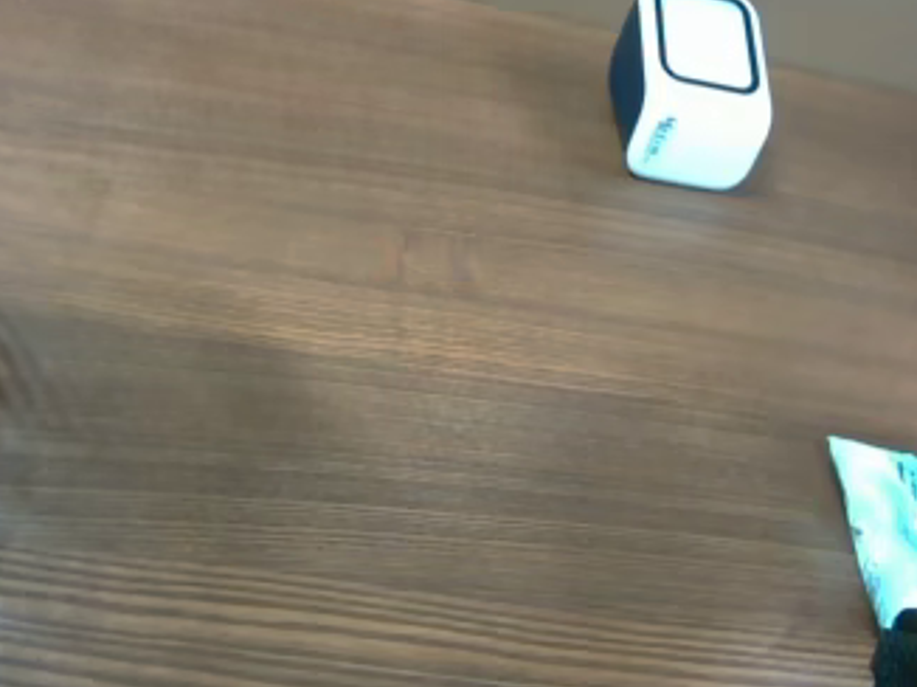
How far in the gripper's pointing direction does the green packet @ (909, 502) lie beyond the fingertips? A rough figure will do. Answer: ~30 cm
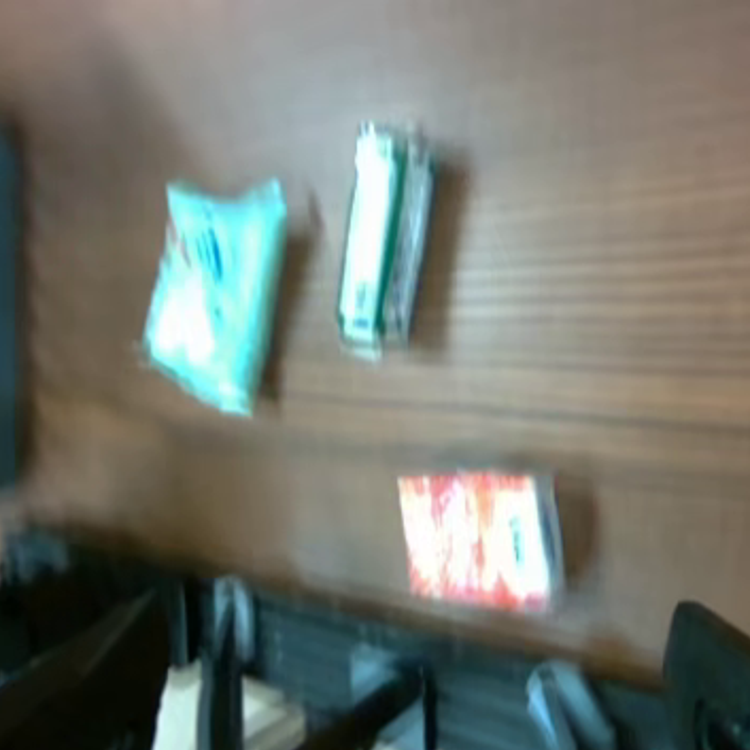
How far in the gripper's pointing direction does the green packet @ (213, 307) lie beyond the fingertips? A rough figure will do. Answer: ~30 cm
